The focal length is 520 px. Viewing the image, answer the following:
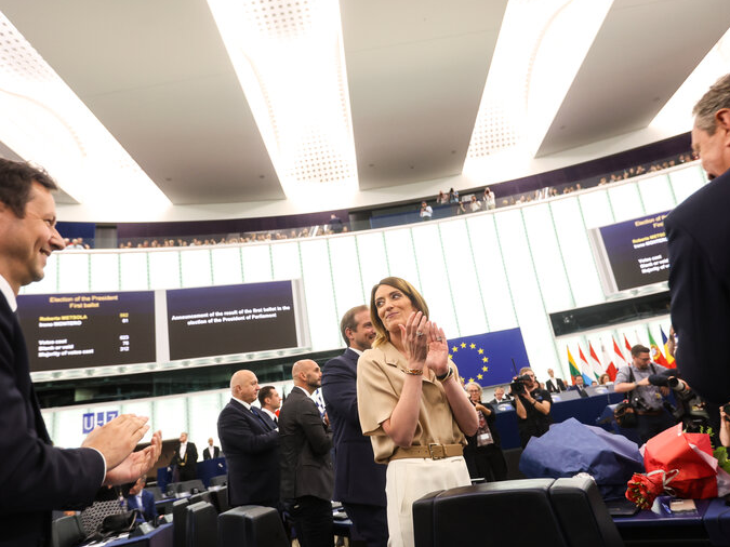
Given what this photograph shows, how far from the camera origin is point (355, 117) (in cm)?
1229

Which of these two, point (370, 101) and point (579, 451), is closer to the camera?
point (579, 451)

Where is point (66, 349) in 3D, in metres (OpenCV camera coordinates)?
(-6.89, 1.76, 11.79)

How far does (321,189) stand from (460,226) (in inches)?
175

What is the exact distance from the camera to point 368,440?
2.24 metres

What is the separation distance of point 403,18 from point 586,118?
7.06m

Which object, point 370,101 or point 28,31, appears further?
point 370,101

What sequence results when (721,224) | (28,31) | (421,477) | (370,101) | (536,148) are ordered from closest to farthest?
(721,224) → (421,477) → (28,31) → (370,101) → (536,148)

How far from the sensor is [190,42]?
9.16 meters

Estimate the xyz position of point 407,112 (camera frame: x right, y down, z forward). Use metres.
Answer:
(1.01, -3.88, 12.50)

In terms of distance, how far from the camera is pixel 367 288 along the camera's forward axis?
48.3ft

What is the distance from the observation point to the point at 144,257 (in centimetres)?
1401

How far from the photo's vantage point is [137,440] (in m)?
1.18

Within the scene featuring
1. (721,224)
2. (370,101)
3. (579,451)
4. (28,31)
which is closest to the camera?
(721,224)

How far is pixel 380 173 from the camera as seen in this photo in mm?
15302

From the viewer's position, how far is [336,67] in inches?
452

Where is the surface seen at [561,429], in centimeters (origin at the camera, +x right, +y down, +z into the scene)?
(79, 63, 211)

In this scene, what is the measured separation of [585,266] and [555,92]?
4.65 m

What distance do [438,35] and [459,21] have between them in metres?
0.46

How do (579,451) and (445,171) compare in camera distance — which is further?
(445,171)

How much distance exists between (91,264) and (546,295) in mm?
12213

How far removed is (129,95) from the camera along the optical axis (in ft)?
33.8

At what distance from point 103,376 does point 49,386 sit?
1.14 meters
